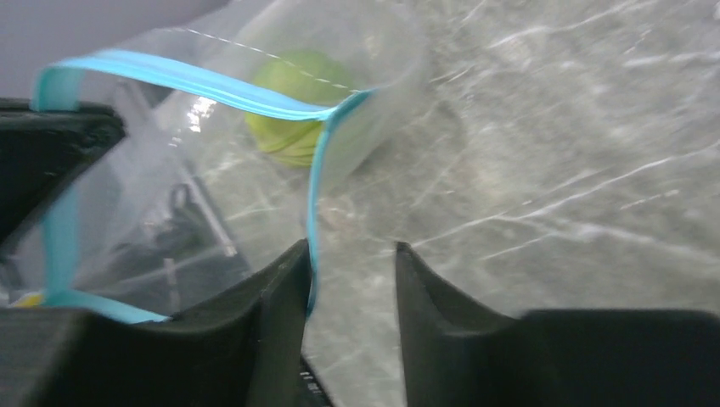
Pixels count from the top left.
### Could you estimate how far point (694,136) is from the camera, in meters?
0.259 meters

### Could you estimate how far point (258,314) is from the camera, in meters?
0.076 meters

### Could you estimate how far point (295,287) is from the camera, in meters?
0.110 meters

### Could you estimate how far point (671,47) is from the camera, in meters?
0.268 meters

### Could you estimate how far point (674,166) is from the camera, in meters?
0.262 meters

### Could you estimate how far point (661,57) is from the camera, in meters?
0.269 meters

